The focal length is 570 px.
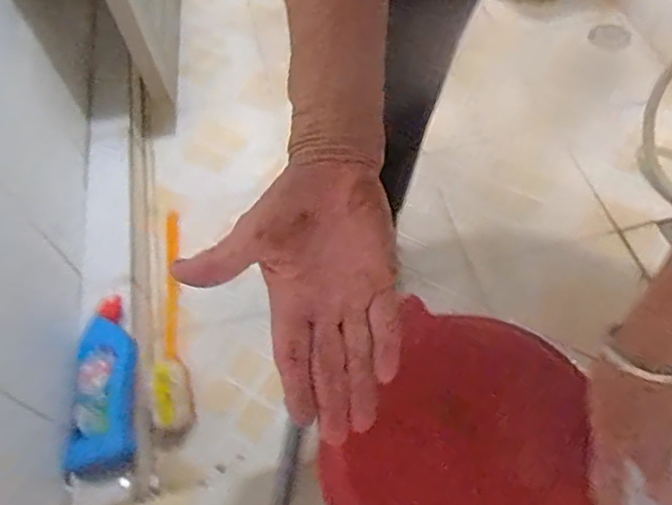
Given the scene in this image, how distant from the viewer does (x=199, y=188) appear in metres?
1.11

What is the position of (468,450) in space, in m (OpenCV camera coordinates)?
(0.109, 0.162, 0.470)

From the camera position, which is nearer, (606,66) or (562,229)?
(562,229)

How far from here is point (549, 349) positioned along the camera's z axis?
0.49 metres

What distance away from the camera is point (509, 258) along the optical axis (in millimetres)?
997

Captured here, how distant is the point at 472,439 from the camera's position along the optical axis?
47.2 cm

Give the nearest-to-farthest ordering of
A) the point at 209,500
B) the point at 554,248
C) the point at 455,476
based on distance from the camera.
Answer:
the point at 455,476
the point at 209,500
the point at 554,248

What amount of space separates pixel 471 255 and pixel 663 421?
0.60 m

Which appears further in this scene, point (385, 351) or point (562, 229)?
point (562, 229)

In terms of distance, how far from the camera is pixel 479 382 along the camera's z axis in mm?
489

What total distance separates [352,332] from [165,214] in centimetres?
80.0

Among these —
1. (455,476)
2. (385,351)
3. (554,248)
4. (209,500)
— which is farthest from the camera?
(554,248)

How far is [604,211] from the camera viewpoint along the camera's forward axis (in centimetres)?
100.7

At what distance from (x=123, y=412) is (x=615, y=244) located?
2.665 ft

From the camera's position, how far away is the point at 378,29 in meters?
0.35

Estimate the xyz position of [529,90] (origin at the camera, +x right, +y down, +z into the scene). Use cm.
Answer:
(38.1, -31.8, 112.4)

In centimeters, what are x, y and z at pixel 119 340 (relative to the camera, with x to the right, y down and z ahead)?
(-29.7, 12.1, 78.7)

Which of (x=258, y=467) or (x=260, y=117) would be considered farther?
(x=260, y=117)

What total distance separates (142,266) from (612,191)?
32.46 inches

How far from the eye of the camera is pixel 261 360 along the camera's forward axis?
2.951 ft

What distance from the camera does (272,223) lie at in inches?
13.30

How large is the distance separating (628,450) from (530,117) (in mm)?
818

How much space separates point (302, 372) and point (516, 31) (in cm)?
103.7
